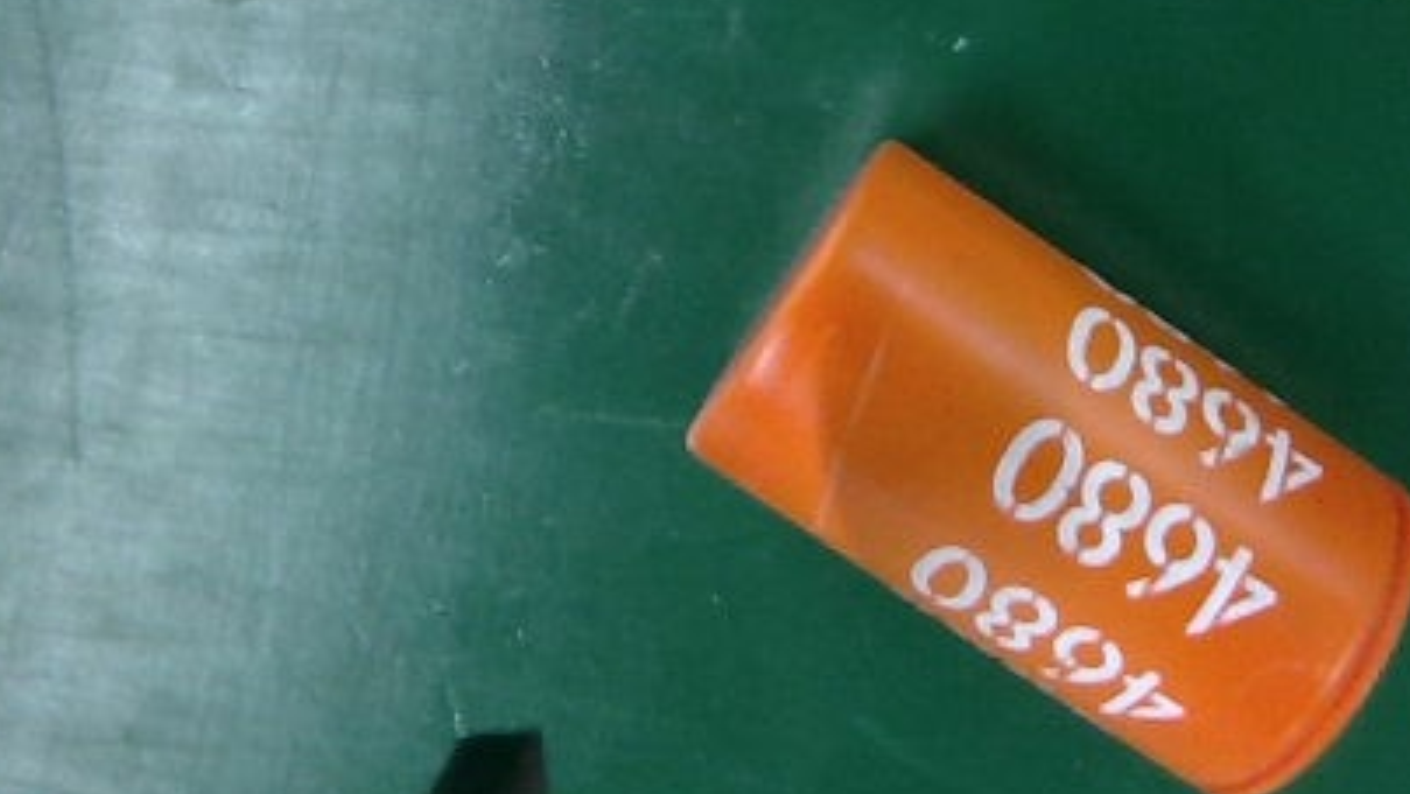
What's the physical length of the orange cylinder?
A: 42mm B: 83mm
B
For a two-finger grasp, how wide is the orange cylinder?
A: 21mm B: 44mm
B
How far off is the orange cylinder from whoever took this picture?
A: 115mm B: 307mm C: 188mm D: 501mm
C
